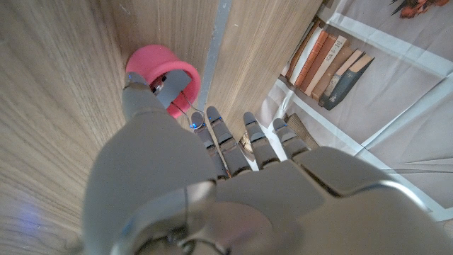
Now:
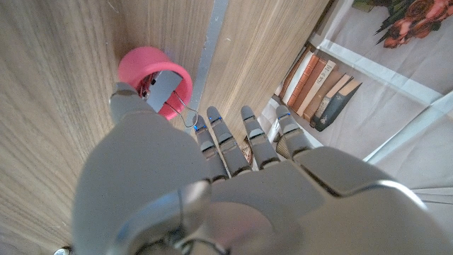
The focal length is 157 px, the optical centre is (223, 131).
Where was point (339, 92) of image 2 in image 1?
[350, 69]
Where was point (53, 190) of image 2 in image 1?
[83, 185]
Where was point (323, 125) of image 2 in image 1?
[332, 104]
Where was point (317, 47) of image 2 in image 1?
[326, 22]
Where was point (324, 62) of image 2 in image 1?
[334, 38]
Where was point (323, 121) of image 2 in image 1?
[332, 99]
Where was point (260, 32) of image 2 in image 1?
[268, 13]
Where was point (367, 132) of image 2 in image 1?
[378, 108]
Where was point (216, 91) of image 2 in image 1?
[224, 78]
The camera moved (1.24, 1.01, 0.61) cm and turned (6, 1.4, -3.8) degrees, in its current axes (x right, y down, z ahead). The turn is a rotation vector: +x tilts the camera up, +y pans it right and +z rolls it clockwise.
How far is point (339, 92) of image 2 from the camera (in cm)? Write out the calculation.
In image 1: (350, 69)
Lens distortion: small, but non-square pixels can throw off triangulation
Depth by eye ≈ 31.8 cm
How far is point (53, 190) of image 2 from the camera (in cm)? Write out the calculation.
In image 1: (83, 185)
Lens distortion: small, but non-square pixels can throw off triangulation
Depth by eye ≈ 21.4 cm
